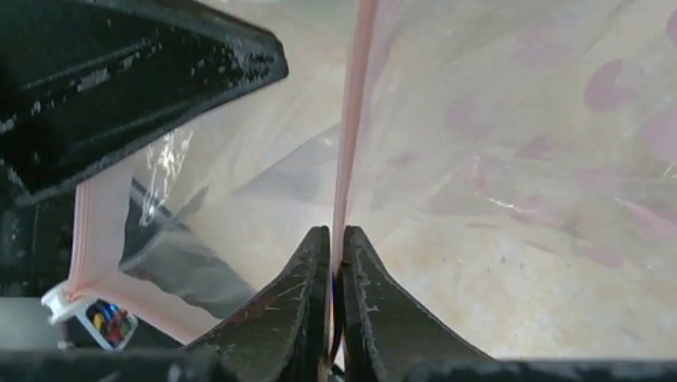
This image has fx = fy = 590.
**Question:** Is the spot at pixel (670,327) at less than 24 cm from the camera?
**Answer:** no

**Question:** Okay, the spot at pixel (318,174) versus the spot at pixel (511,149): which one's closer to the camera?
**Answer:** the spot at pixel (511,149)

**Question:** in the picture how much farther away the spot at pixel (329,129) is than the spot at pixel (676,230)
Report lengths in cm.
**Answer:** 10.8 cm

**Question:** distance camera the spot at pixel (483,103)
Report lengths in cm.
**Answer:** 41.2 cm

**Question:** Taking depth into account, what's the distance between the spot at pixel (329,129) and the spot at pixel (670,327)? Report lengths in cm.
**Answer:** 26.3 cm

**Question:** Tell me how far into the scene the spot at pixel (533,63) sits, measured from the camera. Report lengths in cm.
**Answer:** 39.9 cm

